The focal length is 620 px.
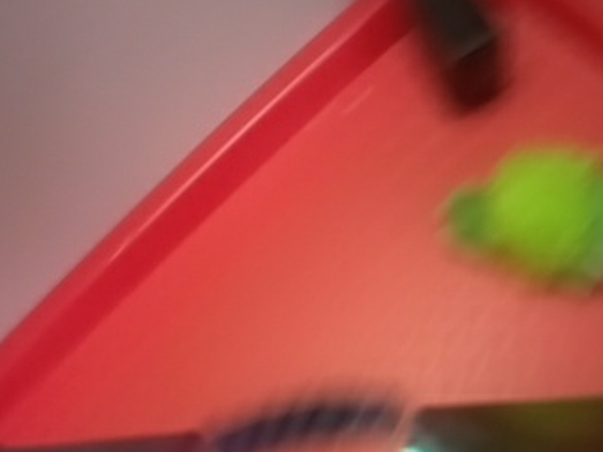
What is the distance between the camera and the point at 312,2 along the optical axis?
9.20 inches

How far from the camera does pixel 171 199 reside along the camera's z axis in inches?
9.66

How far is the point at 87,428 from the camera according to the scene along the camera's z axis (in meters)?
0.24

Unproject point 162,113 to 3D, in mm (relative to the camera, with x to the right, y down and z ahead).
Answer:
(-51, -41, 231)

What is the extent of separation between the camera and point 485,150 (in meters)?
0.22

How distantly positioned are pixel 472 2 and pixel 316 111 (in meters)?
0.07

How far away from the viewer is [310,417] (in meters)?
0.21

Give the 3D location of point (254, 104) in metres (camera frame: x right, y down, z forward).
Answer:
(-0.018, -0.047, 0.245)

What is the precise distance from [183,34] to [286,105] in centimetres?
4.9

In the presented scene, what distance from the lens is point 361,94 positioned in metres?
0.25

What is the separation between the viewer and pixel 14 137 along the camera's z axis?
8.10 inches

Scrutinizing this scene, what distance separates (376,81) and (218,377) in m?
0.13

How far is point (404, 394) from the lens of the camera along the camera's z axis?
8.16 inches

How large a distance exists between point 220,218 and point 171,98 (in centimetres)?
5.0

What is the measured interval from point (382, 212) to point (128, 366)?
11.6 cm

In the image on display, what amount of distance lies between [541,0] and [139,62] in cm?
14.5

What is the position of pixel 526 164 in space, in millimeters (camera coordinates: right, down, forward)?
(72, -20, 196)

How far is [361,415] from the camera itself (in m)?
0.21
